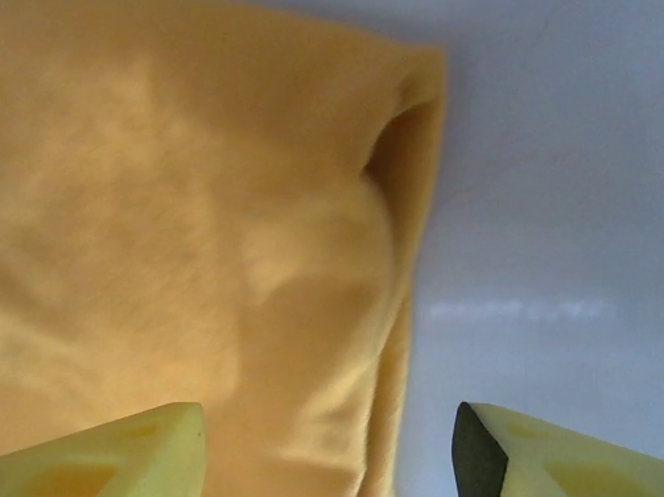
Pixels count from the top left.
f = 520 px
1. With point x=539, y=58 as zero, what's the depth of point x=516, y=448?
-1.2 in
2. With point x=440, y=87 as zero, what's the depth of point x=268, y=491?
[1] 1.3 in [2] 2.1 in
[2] 2.1 in
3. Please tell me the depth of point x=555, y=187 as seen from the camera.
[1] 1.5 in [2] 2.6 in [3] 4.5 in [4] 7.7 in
[3] 4.5 in
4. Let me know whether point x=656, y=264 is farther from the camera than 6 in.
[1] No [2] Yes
[1] No
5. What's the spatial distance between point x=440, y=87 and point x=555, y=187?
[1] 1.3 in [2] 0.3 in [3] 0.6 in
[1] 1.3 in
